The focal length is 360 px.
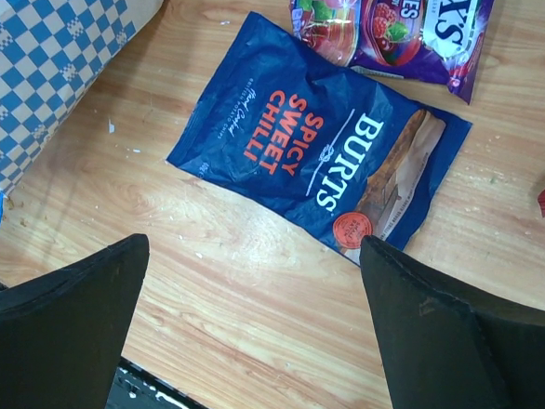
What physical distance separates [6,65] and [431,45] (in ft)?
0.927

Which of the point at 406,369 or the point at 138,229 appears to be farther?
the point at 138,229

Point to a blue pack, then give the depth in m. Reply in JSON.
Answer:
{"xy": [317, 176], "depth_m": 0.280}

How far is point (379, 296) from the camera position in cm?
12.7

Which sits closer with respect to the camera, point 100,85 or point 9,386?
point 9,386

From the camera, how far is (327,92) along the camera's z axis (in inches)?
10.23

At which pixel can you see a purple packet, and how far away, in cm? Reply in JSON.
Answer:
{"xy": [419, 24], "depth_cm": 24.0}

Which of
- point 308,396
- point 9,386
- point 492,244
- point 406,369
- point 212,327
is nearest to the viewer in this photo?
point 9,386

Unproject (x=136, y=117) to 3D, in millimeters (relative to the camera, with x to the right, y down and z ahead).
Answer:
(-139, -89, 365)

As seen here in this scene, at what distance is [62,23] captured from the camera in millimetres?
249

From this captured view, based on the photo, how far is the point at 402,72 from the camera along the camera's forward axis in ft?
0.875

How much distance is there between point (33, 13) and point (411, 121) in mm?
264

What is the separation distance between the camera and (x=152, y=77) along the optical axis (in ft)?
1.173

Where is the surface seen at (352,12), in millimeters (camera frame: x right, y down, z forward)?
(56, -135, 251)

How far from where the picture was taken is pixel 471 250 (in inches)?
10.60

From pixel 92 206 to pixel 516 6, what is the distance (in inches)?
16.42

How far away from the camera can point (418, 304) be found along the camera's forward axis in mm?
95

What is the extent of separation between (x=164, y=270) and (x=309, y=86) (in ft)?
0.738

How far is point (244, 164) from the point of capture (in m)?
0.282
